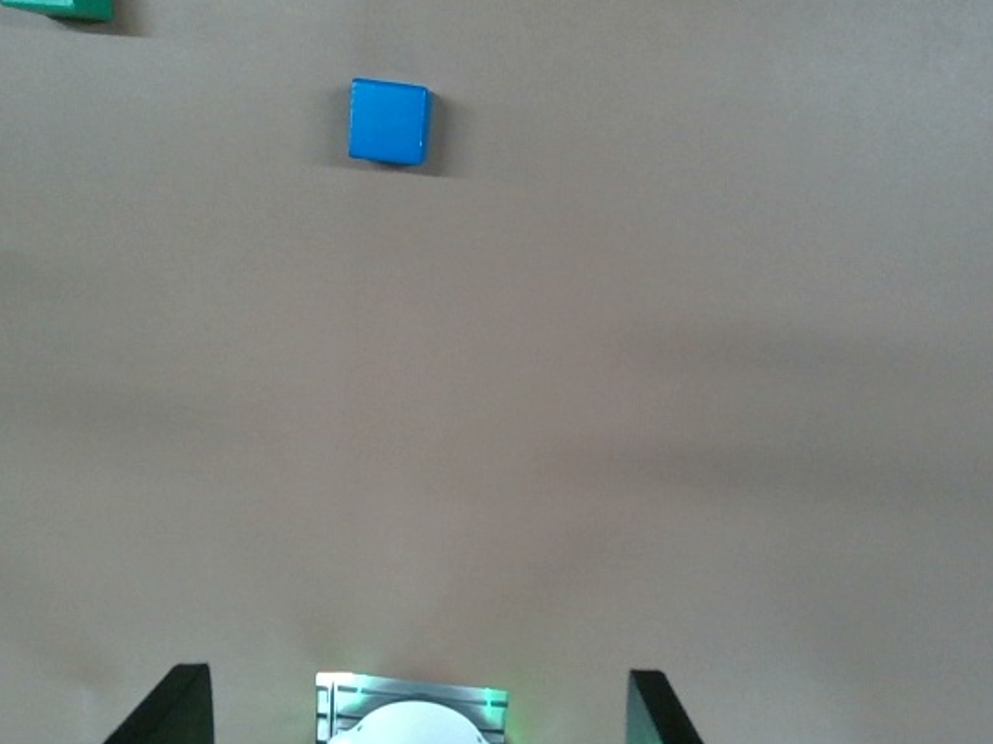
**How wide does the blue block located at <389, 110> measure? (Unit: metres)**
0.052

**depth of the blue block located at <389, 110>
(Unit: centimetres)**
47.0

